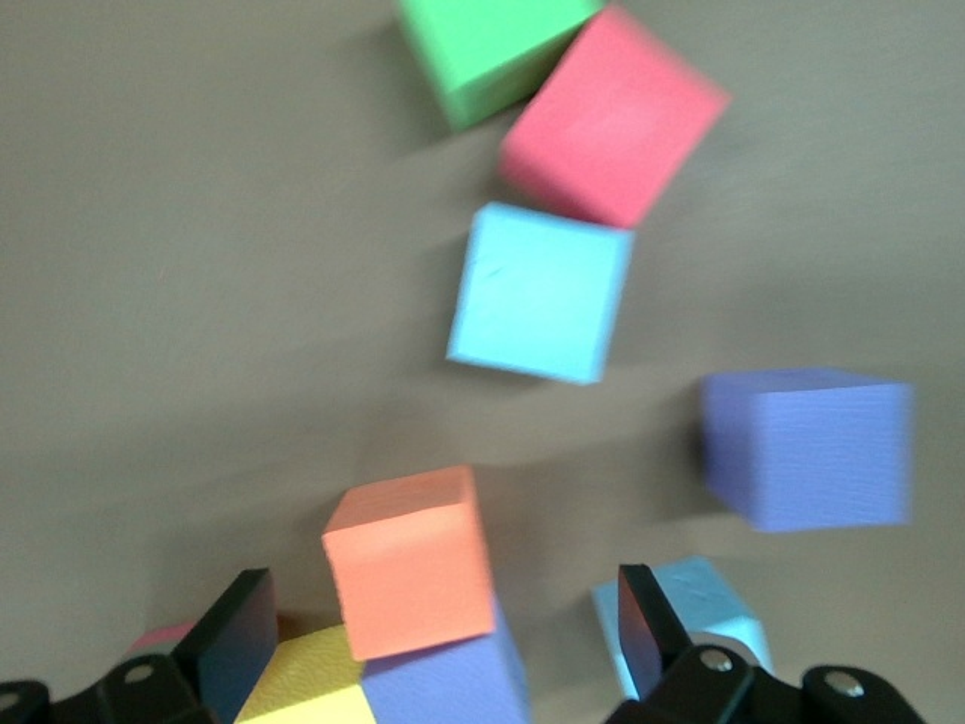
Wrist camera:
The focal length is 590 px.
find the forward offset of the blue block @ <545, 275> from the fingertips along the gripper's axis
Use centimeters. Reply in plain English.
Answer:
The forward offset of the blue block @ <545, 275> from the gripper's fingertips along the gripper's axis is 7.9cm.
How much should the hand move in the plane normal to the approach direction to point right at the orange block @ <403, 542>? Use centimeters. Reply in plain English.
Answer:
The sideways and vertical offset from the gripper's axis to the orange block @ <403, 542> is 2.3cm left and 2.2cm down.
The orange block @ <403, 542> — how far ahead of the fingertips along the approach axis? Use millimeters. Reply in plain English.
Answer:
Moving straight along its axis, the tool tip reaches the level of the orange block @ <403, 542> after 75mm.
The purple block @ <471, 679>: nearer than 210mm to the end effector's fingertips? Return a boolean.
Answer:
true
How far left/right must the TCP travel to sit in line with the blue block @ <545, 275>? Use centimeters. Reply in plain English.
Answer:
Measured sideways from the fingers, the position of the blue block @ <545, 275> is 3.5cm right.
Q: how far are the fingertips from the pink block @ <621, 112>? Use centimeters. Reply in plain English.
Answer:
The distance separating the pink block @ <621, 112> from the fingertips is 18.1cm.
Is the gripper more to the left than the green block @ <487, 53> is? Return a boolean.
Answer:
true
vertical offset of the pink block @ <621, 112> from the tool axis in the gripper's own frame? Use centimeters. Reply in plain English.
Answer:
The gripper's vertical error to the pink block @ <621, 112>, expressed in its own frame, is 14.9cm up.
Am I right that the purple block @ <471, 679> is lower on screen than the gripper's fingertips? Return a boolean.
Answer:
True.
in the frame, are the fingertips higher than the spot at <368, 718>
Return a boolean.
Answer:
True.
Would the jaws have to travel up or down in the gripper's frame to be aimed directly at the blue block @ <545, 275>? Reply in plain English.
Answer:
For pointing at the blue block @ <545, 275>, the required vertical shift in gripper coordinates is up.
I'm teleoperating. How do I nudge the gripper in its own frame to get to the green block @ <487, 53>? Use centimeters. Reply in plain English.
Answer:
The fingertips will meet the green block @ <487, 53> after a gripper-frame move of 1.2cm right, 17.0cm up and 7.7cm forward.
